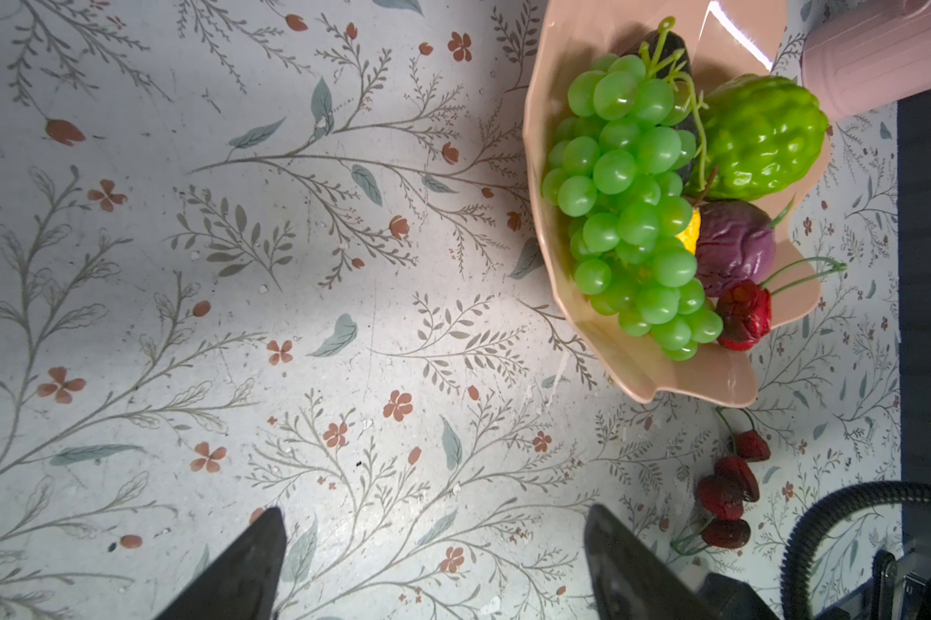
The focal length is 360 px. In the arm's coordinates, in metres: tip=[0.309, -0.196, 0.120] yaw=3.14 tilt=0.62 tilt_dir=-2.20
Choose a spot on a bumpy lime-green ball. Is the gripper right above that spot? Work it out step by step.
Bumpy lime-green ball: pixel (758, 139)
Going straight down, the gripper lands at: (352, 427)
Gap right in the image ≈ 0.211 m
Gap up in the image ≈ 0.147 m
Image right, in the arm's axes = (cos(yaw), sin(yaw)) = (cos(3.14), sin(3.14)) = (-1.000, 0.002)
Image up, in the arm's axes = (-sin(yaw), cos(yaw)) = (-0.002, -1.000)
Move = gap right * image right + gap up * image up = 0.211 * (-1.000, 0.002) + 0.147 * (-0.002, -1.000) = (-0.211, -0.147) m
New position = tip + move = (0.309, -0.196) + (-0.211, -0.147) = (0.098, -0.343) m
Length of the move = sqrt((-0.211)^2 + (-0.147)^2) = 0.257 m
Lined up (within 0.02 m)? 0.257 >= 0.02, so no
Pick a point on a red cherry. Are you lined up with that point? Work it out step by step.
Red cherry: pixel (744, 314)
Going straight down, the gripper lands at: (352, 427)
Gap right in the image ≈ 0.197 m
Gap up in the image ≈ 0.055 m
Image right, in the arm's axes = (cos(yaw), sin(yaw)) = (cos(3.14), sin(3.14)) = (-1.000, 0.002)
Image up, in the arm's axes = (-sin(yaw), cos(yaw)) = (-0.002, -1.000)
Move = gap right * image right + gap up * image up = 0.197 * (-1.000, 0.002) + 0.055 * (-0.002, -1.000) = (-0.197, -0.055) m
New position = tip + move = (0.309, -0.196) + (-0.197, -0.055) = (0.112, -0.251) m
Length of the move = sqrt((-0.197)^2 + (-0.055)^2) = 0.205 m
Lined up (within 0.02 m)? 0.205 >= 0.02, so no
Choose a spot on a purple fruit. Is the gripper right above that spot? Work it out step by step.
Purple fruit: pixel (733, 250)
Going straight down, the gripper lands at: (352, 427)
Gap right in the image ≈ 0.215 m
Gap up in the image ≈ 0.092 m
Image right, in the arm's axes = (cos(yaw), sin(yaw)) = (cos(3.14), sin(3.14)) = (-1.000, 0.002)
Image up, in the arm's axes = (-sin(yaw), cos(yaw)) = (-0.002, -1.000)
Move = gap right * image right + gap up * image up = 0.215 * (-1.000, 0.002) + 0.092 * (-0.002, -1.000) = (-0.215, -0.092) m
New position = tip + move = (0.309, -0.196) + (-0.215, -0.092) = (0.094, -0.288) m
Length of the move = sqrt((-0.215)^2 + (-0.092)^2) = 0.234 m
Lined up (within 0.02 m)? 0.234 >= 0.02, so no
